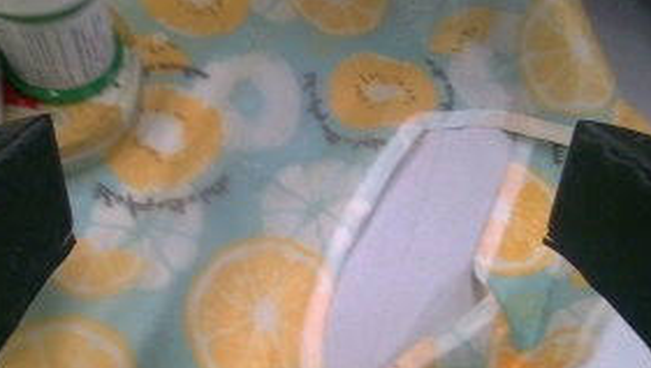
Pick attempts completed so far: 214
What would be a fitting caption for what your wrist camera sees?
A gripper's two dark fingers hover over fruit-patterned fabric with pale edging.
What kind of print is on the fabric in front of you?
It has yellow, orange and white fruit slices on a pale teal background, with some dark lettering.
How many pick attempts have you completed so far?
214 pick attempts
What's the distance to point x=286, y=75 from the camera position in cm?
about 21.1 centimetres
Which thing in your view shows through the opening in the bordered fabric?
A plain, pale grey surface
